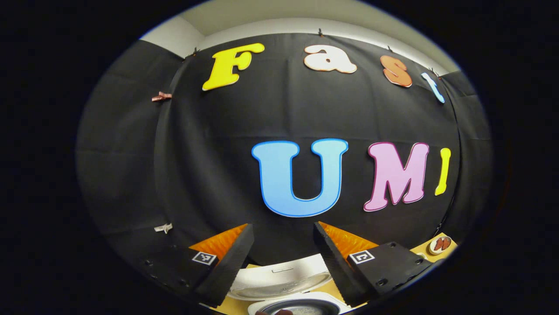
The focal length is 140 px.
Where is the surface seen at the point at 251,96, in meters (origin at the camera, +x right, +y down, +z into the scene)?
(-0.108, -0.264, 0.470)

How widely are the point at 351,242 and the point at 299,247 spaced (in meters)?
0.469

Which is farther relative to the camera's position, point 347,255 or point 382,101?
point 382,101

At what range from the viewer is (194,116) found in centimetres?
49.2

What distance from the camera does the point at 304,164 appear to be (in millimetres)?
445

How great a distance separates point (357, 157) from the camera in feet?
1.402

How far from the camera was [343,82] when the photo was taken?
43.5cm

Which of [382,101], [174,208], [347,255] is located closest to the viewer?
[347,255]

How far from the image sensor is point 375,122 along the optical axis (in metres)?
0.420

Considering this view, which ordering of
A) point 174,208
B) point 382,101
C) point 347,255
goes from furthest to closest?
point 174,208 → point 382,101 → point 347,255

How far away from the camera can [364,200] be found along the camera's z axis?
0.418 m

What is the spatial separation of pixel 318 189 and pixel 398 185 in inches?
13.26

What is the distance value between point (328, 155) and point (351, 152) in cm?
8.7

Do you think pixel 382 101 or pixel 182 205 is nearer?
pixel 382 101

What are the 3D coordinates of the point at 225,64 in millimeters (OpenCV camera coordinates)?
(-267, -517, 490)

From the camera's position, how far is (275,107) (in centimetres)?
46.0

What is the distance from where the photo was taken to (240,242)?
9.9cm

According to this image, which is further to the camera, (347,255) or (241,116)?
(241,116)

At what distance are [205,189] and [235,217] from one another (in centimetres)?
16.6

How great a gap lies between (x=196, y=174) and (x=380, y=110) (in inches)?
30.88

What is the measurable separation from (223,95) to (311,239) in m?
0.726

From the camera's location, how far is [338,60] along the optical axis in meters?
0.436

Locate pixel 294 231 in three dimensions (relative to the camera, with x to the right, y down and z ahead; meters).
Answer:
(0.051, 0.296, 0.441)
